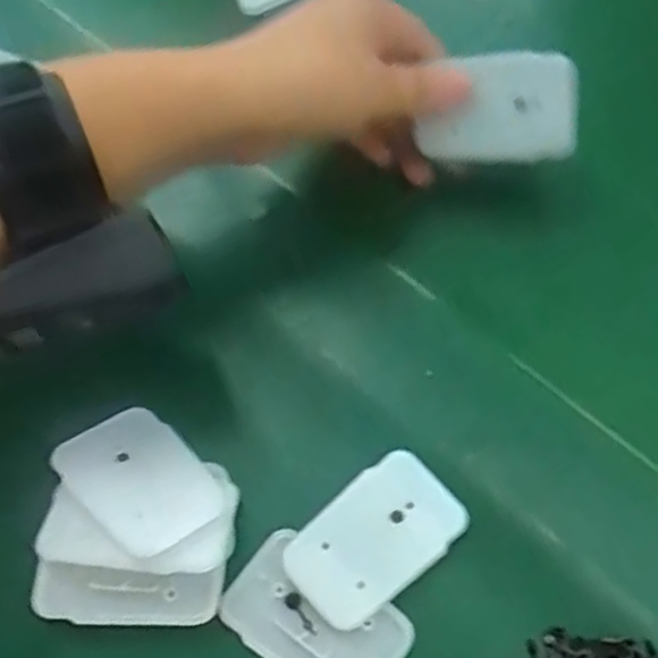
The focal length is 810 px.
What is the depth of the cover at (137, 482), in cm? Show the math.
Opposite edges: (94, 427), (185, 539)
True size ~ 5.6 cm
Size in pixels = sqrt((185 - 94)**2 + (539 - 427)**2) = 144 px
Distance from the camera = focal length * true size / size in pixels = 810 * 5.6 / 144 = 31.5 cm
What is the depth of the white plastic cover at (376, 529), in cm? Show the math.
Opposite edges: (310, 604), (439, 480)
True size ~ 7.1 cm
Size in pixels = sqrt((439 - 310)**2 + (604 - 480)**2) = 179 px
Distance from the camera = focal length * true size / size in pixels = 810 * 7.1 / 179 = 32.1 cm
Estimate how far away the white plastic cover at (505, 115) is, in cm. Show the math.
Opposite edges: (416, 122), (577, 122)
True size ~ 7.1 cm
Size in pixels = 577 - 416 = 161 px
Distance from the camera = focal length * true size / size in pixels = 810 * 7.1 / 161 = 35.7 cm
